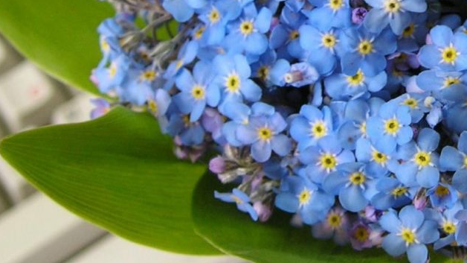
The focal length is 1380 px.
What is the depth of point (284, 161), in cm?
21.7
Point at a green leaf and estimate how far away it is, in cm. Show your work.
Position in the image: (114, 177)
Edges: (6, 138), (218, 252)
Span in the image = sqrt((218 - 6)^2 + (252 - 138)^2) = 241 px
True span ≈ 4.1 cm
Depth = focal length * true span / span in the image = 1380 * 4.1 / 241 = 23.5 cm
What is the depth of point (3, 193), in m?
0.310
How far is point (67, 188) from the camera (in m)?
0.226
